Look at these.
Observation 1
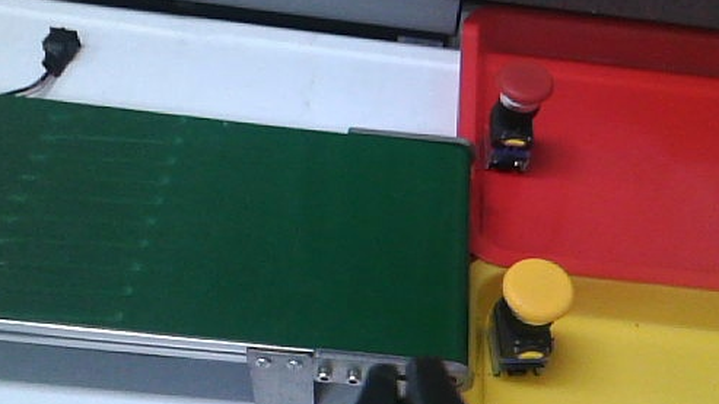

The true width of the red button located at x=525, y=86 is 3.4cm.
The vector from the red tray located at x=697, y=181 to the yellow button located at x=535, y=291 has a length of 22.5cm.
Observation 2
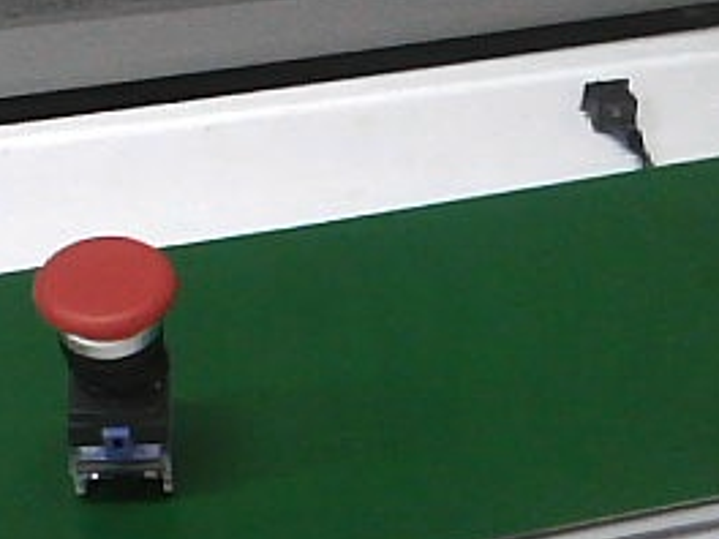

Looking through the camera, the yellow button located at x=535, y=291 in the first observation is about 37.6cm away.
